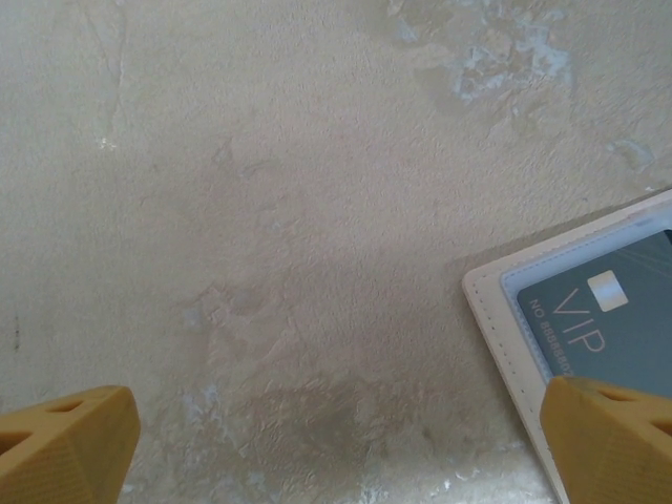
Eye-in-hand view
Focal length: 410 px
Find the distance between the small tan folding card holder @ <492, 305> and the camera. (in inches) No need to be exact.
5 inches

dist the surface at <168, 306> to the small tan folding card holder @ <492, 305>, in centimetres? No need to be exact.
12 centimetres

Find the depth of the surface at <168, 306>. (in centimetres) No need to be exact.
15 centimetres

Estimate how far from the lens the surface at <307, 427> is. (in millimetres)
139 millimetres

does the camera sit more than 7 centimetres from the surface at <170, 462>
yep

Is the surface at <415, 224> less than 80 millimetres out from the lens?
nope

